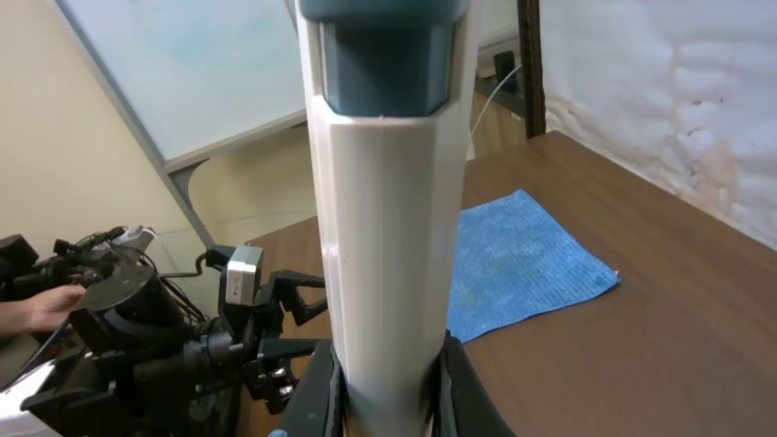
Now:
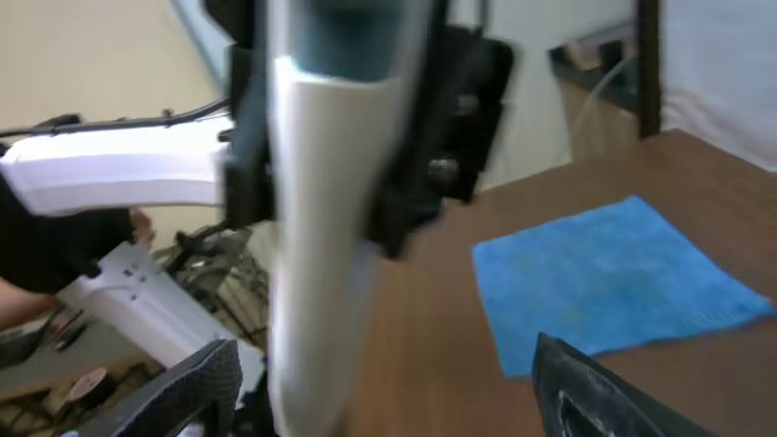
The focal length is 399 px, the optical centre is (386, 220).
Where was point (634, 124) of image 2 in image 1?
[522, 126]
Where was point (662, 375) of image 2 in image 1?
[539, 344]
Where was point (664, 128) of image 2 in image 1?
[547, 129]
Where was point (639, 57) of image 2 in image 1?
[525, 67]
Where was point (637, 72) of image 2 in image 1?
[524, 80]
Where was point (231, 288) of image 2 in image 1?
hidden
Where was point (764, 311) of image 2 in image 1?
[615, 282]
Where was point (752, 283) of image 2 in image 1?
[607, 260]
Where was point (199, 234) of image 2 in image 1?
[86, 244]
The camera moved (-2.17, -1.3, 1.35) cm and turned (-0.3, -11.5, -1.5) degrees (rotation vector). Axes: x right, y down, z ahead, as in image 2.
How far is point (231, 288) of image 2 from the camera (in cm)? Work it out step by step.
Match in image 1: hidden, so can't triangulate
Depth by eye ≈ 130.6 cm
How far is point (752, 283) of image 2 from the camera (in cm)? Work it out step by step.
Match in image 1: (607, 260)
Lens distortion: small
Without the rotation = (607, 260) rotated by (0.3, 11.5, 1.5) degrees = (725, 271)
Shift in x = 725 - 752 = -27 px
Pixels from centre = 725 - 386 = 339 px
Depth = (focal length · move right - pixels from centre · move ahead) / shift = (399 · (-2.17) - 339 · 1.35) / (-27) = (-865.83 - 457.65) / (-27) = -1323.48 / (-27) = 49.0 cm
